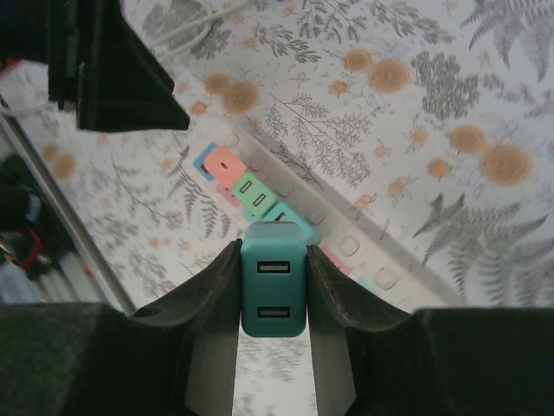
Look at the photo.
What's the distance to pixel (x=356, y=115) from the camera position? (Unit: inches)
14.4 inches.

I need to know which is nearer the camera, the socket at (x=348, y=245) or pixel (x=24, y=237).
The socket at (x=348, y=245).

Depth-wise, the dark teal plug at (x=274, y=279) or pixel (x=106, y=101): which comes first?
The dark teal plug at (x=274, y=279).

How far off is the socket at (x=348, y=245) from the dark teal plug at (x=274, y=279)? (Unit: inches)
7.4 inches.

What's the distance from my viewpoint to pixel (x=93, y=377)? (Unit: inches)
1.3 inches.

Which one is more distant from the lens: pixel (x=132, y=133) or pixel (x=298, y=264)?
Pixel (x=132, y=133).

